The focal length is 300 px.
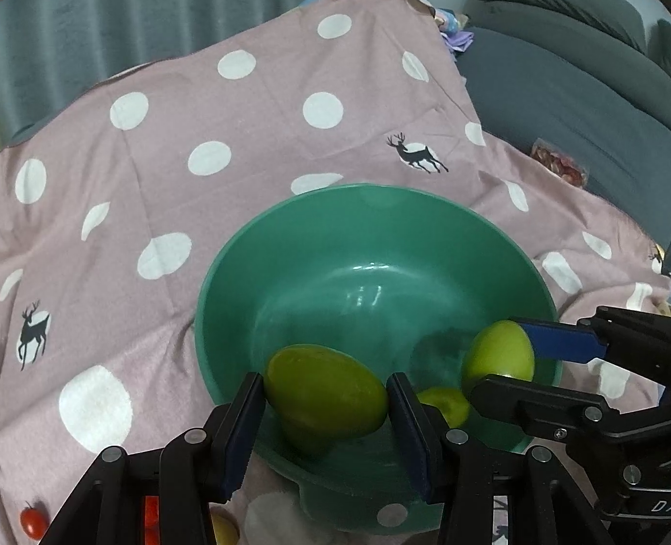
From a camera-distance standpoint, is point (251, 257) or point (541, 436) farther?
point (251, 257)

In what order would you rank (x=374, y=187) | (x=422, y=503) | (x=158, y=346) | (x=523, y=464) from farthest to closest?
(x=374, y=187)
(x=158, y=346)
(x=422, y=503)
(x=523, y=464)

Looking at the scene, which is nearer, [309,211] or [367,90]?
[309,211]

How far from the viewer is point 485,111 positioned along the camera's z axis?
1.636ft

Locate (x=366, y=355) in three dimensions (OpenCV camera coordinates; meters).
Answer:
(0.022, 0.059, 0.206)

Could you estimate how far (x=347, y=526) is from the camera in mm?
82

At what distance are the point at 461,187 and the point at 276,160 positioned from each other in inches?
10.96

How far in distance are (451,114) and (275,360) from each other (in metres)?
0.551

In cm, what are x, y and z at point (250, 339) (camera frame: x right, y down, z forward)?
(-5.8, 4.5, 19.2)

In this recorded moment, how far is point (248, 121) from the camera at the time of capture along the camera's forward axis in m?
0.428

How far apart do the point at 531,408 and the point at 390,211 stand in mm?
178

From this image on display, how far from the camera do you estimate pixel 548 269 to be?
29.3cm

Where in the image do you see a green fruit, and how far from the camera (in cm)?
[326,392], 9.5 cm

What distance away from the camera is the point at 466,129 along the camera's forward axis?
1.613 feet

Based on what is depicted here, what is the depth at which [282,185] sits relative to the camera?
371 mm

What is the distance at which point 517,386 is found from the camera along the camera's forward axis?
8.6 cm

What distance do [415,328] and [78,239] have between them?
451 millimetres

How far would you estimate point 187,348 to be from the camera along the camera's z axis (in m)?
0.179
